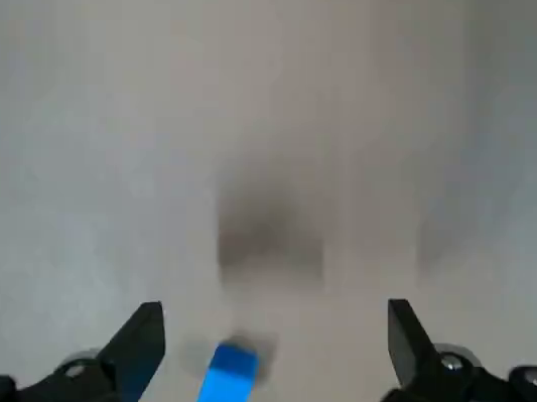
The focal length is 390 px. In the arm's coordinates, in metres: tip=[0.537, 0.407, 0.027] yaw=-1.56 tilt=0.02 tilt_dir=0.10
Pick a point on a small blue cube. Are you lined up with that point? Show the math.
Small blue cube: pixel (231, 376)
Where the gripper would land: (282, 282)
Gap right in the picture ≈ -0.020 m
Gap up in the picture ≈ -0.032 m
Picture right, in the arm's axes = (cos(yaw), sin(yaw)) = (cos(-1.56), sin(-1.56)) = (0.011, -1.000)
Picture up, in the arm's axes = (-sin(yaw), cos(yaw)) = (1.000, 0.011)
Move = gap right · picture right + gap up · picture up = -0.020 · (0.011, -1.000) + (-0.032) · (1.000, 0.011) = (-0.032, 0.020) m
Goal = tip + move = (0.537, 0.407) + (-0.032, 0.020) = (0.505, 0.427) m
Distance to move = √((-0.032)² + 0.020²) = 0.038 m
Lined up (within 0.02 m)? 0.038 ≥ 0.02, so no
